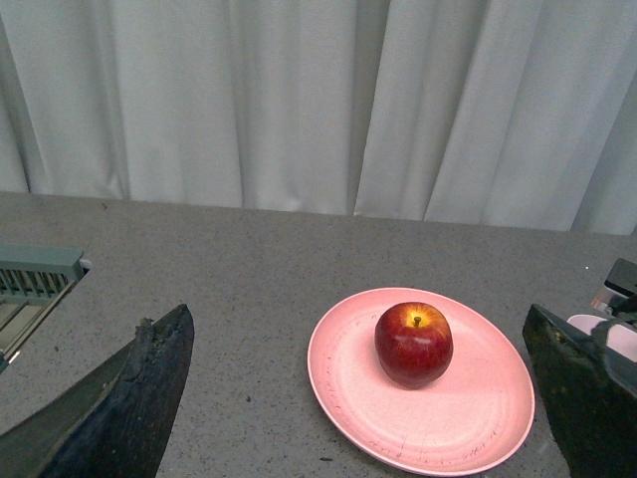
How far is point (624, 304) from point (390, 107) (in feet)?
1.284

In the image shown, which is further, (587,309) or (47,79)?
(47,79)

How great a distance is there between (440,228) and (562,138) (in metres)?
0.233

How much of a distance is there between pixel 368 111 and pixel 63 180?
1.831ft

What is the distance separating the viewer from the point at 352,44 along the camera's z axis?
56.3cm

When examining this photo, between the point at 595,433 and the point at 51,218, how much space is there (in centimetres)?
77.9

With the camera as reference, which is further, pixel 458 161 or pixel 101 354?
pixel 458 161

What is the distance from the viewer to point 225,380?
0.411m

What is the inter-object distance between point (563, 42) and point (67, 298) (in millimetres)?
756

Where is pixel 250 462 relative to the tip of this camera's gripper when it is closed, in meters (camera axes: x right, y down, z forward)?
(-0.069, 0.170, 0.240)

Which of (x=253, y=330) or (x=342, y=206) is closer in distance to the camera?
(x=253, y=330)

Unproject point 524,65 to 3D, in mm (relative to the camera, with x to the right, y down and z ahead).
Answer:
(293, -256, 560)

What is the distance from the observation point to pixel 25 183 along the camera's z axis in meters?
0.730

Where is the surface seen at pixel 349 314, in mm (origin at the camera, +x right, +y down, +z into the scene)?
(38, 82, 474)

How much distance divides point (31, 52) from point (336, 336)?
60.9cm

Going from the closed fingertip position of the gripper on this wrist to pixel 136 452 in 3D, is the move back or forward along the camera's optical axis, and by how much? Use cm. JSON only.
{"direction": "back", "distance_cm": 2.8}

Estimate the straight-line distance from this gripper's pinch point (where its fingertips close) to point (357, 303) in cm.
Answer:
38.8

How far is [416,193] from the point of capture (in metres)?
0.695

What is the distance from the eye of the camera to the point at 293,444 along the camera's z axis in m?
0.357

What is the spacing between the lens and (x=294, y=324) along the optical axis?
1.595 feet

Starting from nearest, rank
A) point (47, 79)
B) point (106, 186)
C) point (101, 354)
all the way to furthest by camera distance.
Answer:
point (101, 354), point (47, 79), point (106, 186)

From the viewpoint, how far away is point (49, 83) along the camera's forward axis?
61.3cm

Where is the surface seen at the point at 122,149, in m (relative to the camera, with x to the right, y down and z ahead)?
(-0.340, -0.166, 0.690)

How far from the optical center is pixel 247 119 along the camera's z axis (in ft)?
2.112

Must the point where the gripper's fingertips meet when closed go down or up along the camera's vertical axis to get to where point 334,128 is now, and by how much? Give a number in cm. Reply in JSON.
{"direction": "up", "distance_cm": 20.2}

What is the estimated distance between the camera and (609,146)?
2.115 ft

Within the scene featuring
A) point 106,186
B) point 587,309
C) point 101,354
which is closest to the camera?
point 101,354
